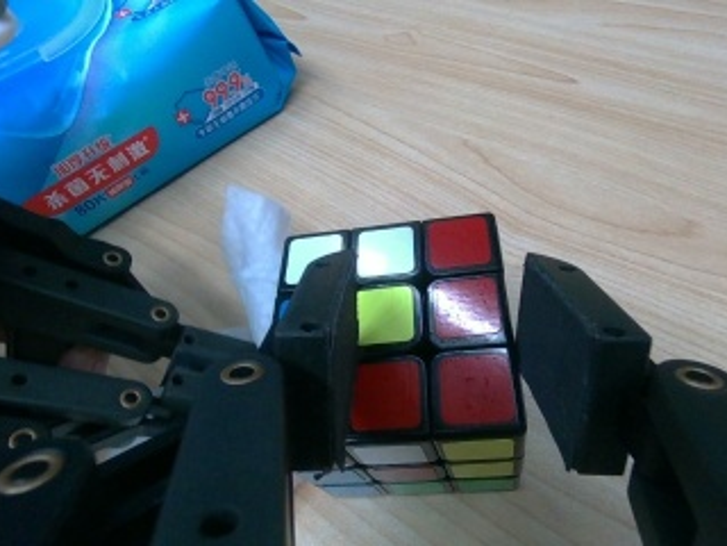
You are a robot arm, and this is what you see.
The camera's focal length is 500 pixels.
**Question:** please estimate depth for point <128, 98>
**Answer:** Estimated at 209 millimeters.

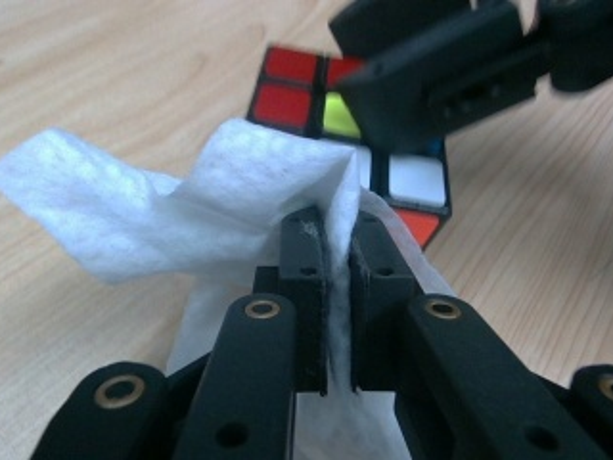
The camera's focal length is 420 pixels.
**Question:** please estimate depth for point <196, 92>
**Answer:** Estimated at 194 millimeters.

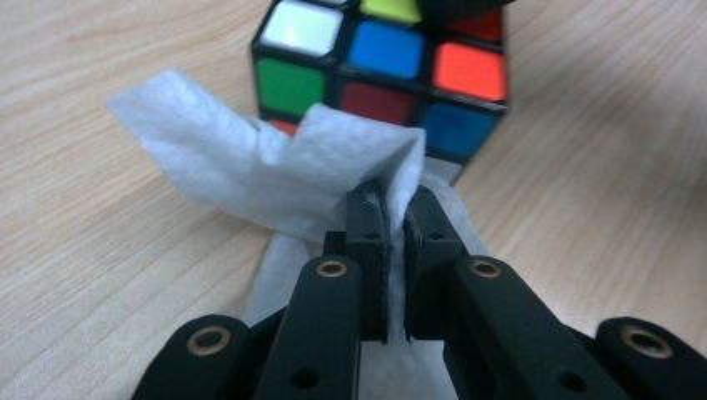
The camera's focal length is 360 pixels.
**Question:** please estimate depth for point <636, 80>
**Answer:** Estimated at 175 millimeters.

